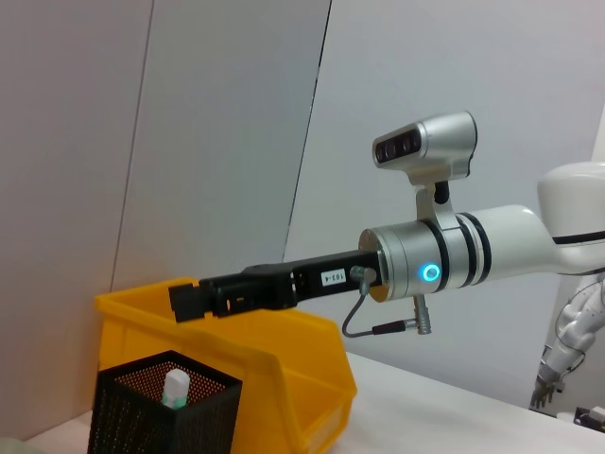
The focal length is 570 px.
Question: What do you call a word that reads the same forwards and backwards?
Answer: It is called a palindrome.

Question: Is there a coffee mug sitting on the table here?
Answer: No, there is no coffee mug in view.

Question: the depth at the point at (371, 95), in cm? Return JSON.
Answer: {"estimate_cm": 85.9}

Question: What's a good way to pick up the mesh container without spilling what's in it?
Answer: Grip it gently by its sides and keep it upright as you lift.

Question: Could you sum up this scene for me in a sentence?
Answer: A white and silver robot arm with a black gripper and a mounted camera reaches over a yellow bin and a black mesh holder on a white surface.

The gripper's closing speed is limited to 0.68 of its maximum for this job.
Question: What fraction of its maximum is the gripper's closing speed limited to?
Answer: It is limited to 0.68 of its maximum.

